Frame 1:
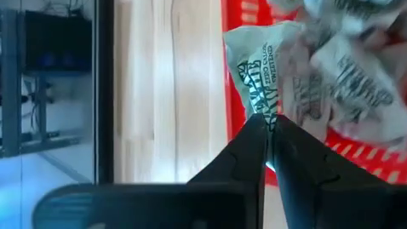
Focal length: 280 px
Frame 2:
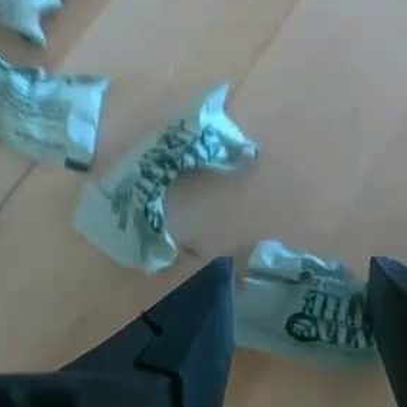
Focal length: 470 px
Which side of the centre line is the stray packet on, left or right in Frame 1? right
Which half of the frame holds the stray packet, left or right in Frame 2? right
